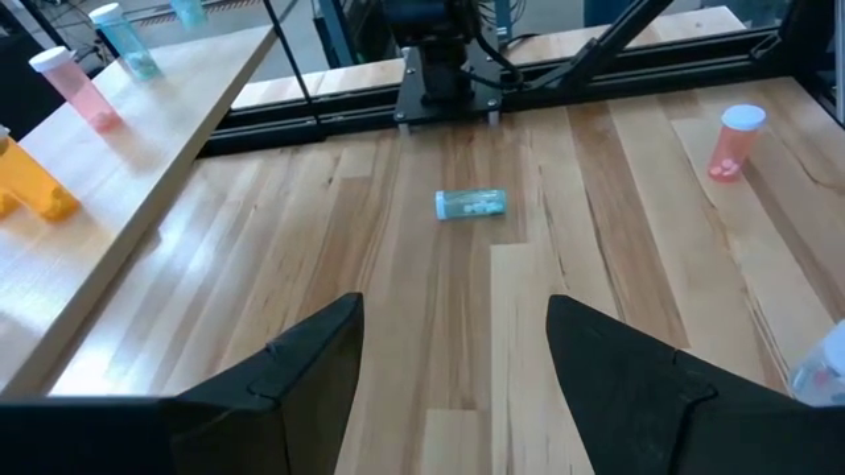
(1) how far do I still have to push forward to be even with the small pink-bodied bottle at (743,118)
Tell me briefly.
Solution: The small pink-bodied bottle at (743,118): 248 mm.
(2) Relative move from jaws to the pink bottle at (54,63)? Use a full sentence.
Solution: Move 310 mm to the left, 73 mm up and 272 mm forward.
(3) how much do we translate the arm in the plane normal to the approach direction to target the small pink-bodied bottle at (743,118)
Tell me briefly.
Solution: Adjust 238 mm to the right and 33 mm up.
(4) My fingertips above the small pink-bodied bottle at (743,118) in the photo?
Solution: No.
